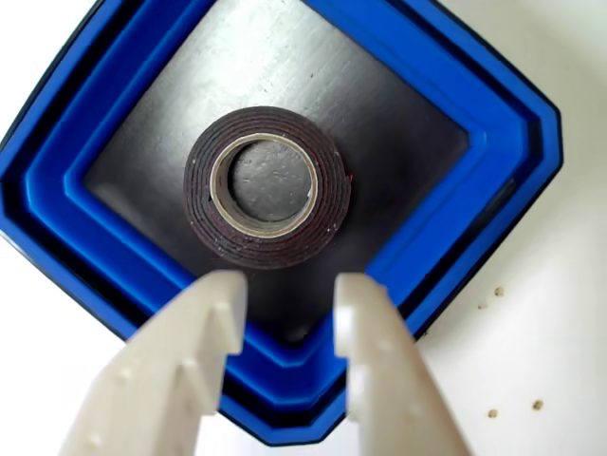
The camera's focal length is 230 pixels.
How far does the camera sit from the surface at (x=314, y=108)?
Somewhere near 13.7 cm.

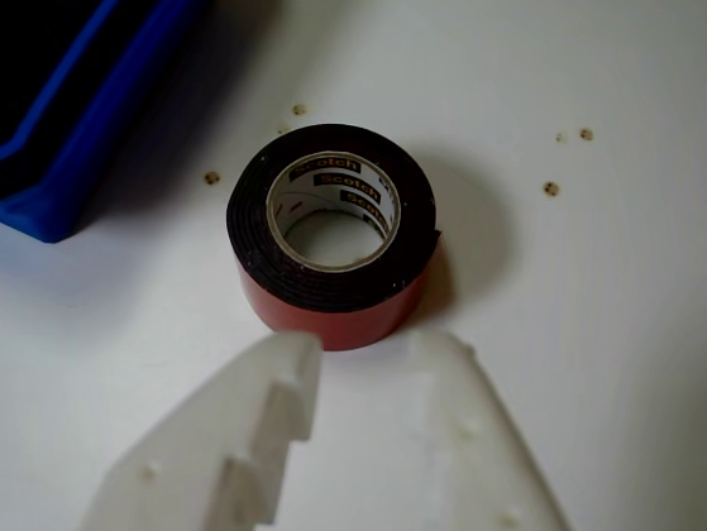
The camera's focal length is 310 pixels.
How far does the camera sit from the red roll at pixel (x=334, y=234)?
Somewhere near 22.9 cm.

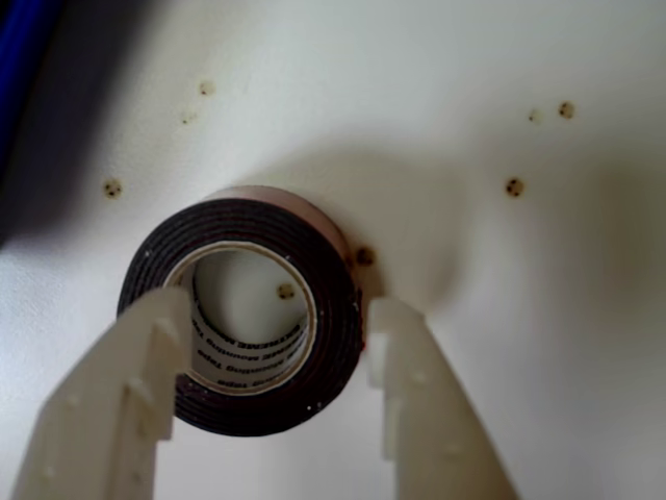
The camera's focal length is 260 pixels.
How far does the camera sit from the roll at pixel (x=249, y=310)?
Somewhere near 12.0 cm.

